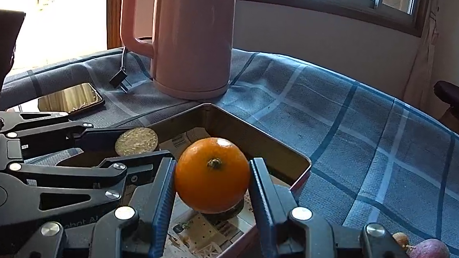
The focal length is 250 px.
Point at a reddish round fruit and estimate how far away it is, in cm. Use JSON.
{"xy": [213, 173], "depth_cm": 9.8}
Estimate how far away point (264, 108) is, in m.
0.388
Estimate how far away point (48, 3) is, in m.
1.934
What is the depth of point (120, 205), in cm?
10.9
